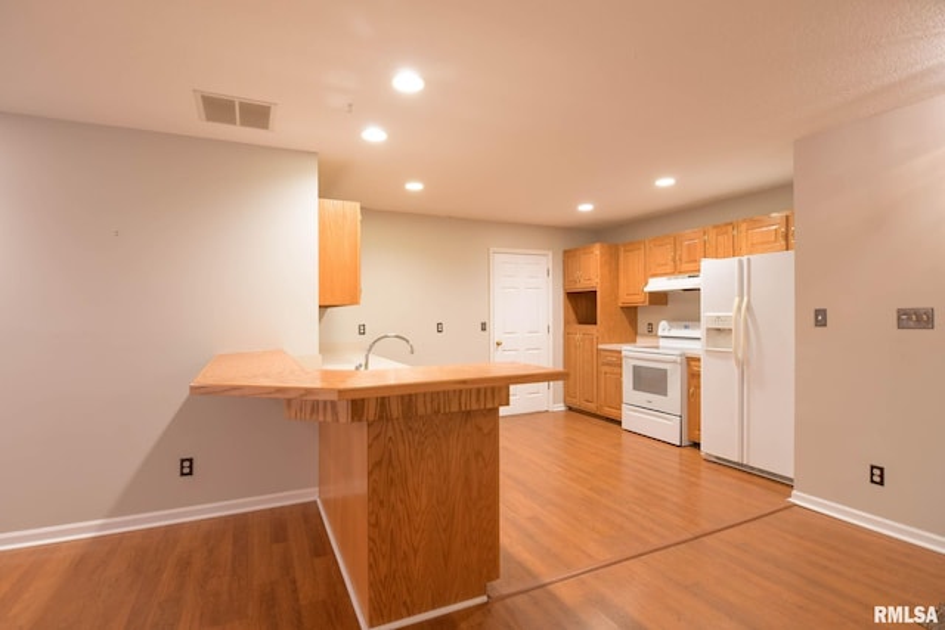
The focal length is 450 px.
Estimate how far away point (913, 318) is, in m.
2.488
